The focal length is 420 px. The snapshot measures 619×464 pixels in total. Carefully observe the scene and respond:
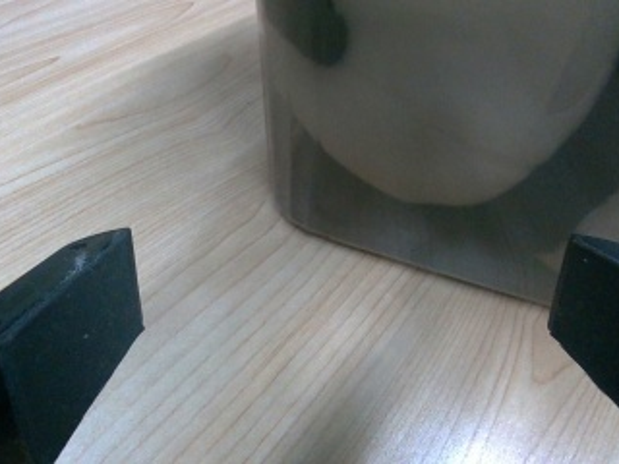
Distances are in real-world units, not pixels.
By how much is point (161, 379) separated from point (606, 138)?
151 mm

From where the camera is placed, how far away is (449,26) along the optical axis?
0.09m

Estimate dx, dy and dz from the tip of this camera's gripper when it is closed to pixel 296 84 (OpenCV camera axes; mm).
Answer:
(-12, -51, 8)

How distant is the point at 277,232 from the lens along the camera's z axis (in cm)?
18.1

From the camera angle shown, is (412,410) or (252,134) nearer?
(412,410)

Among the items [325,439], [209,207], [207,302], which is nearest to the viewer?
[325,439]

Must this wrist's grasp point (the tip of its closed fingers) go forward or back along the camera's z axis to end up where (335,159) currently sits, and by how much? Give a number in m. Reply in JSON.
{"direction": "forward", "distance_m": 0.032}

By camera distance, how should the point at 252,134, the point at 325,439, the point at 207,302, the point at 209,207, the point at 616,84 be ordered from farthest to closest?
the point at 252,134 > the point at 209,207 > the point at 207,302 > the point at 325,439 > the point at 616,84

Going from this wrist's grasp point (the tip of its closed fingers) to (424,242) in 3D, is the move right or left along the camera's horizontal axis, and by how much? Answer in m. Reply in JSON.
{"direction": "right", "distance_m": 0.036}

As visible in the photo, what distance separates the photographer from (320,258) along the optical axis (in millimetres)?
176

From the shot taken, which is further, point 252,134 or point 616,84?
point 252,134

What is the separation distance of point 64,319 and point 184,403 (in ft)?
0.27

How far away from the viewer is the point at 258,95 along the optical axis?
0.23 meters

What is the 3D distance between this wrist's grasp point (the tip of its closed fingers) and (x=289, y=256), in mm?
63

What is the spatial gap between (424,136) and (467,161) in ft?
0.07

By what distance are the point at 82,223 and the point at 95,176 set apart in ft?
0.09

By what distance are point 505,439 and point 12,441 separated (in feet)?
0.47

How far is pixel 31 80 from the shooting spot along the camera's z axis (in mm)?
220

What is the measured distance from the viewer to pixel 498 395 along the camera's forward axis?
15.0 cm

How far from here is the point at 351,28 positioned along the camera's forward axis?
0.10 m

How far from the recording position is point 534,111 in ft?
0.37

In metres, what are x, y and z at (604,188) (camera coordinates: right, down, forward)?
(0.078, -0.011, 0.111)

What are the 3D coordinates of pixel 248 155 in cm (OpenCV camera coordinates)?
(-3.0, -3.7, 20.6)

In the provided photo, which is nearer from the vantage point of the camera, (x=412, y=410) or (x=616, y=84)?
(x=616, y=84)

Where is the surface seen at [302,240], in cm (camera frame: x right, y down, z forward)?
(-0.3, 0.4, 18.0)

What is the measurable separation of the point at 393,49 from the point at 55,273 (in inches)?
3.35

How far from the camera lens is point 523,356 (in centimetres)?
16.0
